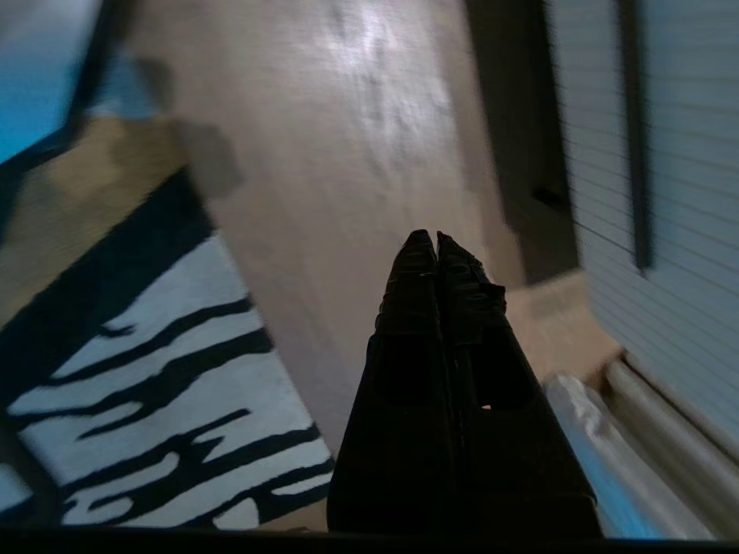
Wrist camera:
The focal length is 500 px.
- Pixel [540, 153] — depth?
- 27.7 in.
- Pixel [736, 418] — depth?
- 17.2 in.
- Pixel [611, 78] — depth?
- 17.2 in.
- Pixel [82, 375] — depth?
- 27.4 in.
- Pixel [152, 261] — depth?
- 25.8 in.
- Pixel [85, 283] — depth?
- 25.7 in.
